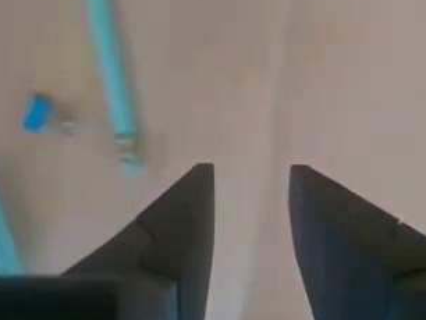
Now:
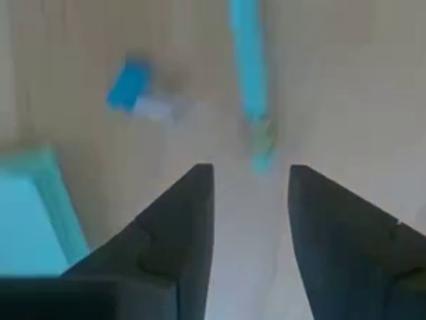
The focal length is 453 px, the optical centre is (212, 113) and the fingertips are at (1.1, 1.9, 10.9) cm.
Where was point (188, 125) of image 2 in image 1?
[79, 143]
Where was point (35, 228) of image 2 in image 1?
out of view
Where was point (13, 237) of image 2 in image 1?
out of view
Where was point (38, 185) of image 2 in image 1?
out of view
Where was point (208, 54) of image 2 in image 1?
[88, 91]
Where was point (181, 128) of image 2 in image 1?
[74, 145]
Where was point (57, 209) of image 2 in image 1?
out of view
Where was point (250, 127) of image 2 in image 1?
[121, 144]
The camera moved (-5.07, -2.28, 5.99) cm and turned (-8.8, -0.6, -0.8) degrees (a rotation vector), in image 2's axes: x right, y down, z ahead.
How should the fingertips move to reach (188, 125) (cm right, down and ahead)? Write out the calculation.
Match in image 1: (79, 143)
Lens distortion: small
Corrected for the turn = (79, 143) rotated by (8.8, 0.6, 0.8) degrees = (84, 71)
Shift in x = 84 − 188 = -104 px
Pixels from centre = 84 − 212 = -128 px
Depth = (focal length × move right − pixels from centre × move ahead) / shift = (453 × (-5.07) − (-128) × 5.99) / (-104) = (-2296.71 − (-766.72)) / (-104) = -1529.99 / (-104) = 14.7 cm
Right of the camera = (x − centre x) × depth / focal length = (188 − 212) × 14.7 / 453 = -0.8 cm
Down from the camera = (y − centre y) × depth / focal length = (125 − 113) × 14.7 / 453 = 0.4 cm
From the fingertips = (right, down, depth) − fingertips = (-0.8, 0.4, 14.7) − (1.1, 1.9, 10.9) = (-1.9, -1.5, 3.8) cm
Is that point where the fingertips would close? no
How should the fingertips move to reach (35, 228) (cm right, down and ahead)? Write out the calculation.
Match in image 1: out of view, so can't triangulate
Estimated depth ≈ 15.0 cm
Right of the camera = (x − centre x) × depth / focal length = (35 − 212) × 15.0 / 453 = -5.9 cm
Down from the camera = (y − centre y) × depth / focal length = (228 − 113) × 15.0 / 453 = 3.8 cm
From the fingertips = (right, down, depth) − fingertips = (-5.9, 3.8, 15.0) − (1.1, 1.9, 10.9) = (-7.0, 1.9, 4.1) cm
Is that point where the fingertips would close? no
